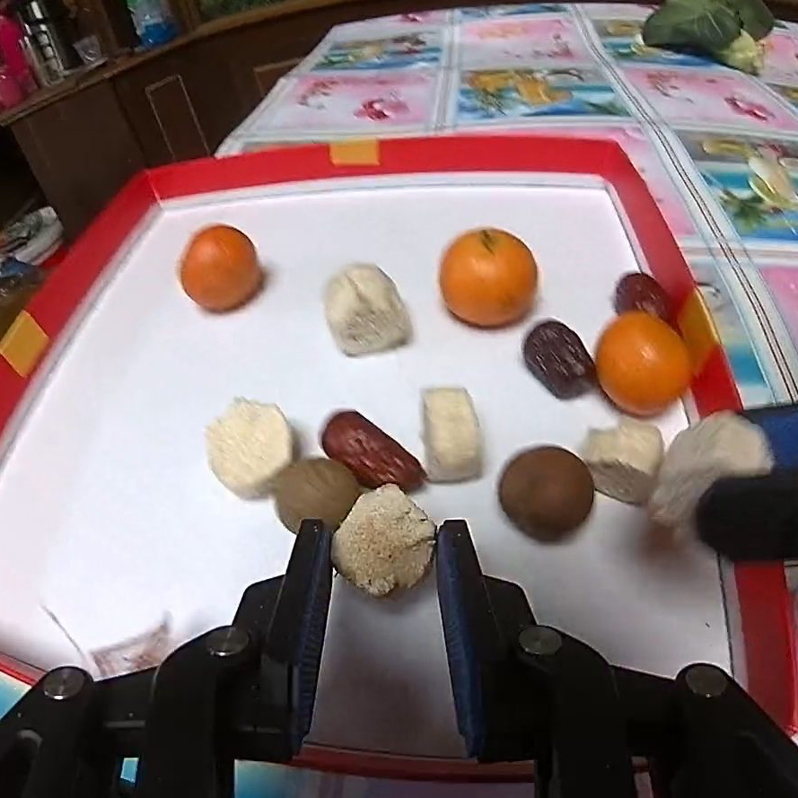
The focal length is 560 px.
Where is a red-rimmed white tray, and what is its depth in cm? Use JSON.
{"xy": [390, 153], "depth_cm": 25.4}
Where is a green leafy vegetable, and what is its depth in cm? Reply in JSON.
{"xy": [708, 21], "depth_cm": 35.7}
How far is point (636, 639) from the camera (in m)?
0.114
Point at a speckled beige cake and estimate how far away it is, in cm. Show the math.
Location: (383, 544)
Edge pixels: (353, 586), (416, 504)
Apparent span = sqrt((416 - 353)^2 + (586 - 504)^2) = 103 px
True span: about 2.4 cm
Distance from the camera = focal length * true span / apparent span = 560 * 2.4 / 103 = 13.0 cm
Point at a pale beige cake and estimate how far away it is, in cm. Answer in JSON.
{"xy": [704, 468], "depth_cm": 8.8}
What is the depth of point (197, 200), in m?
0.282
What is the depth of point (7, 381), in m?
0.186
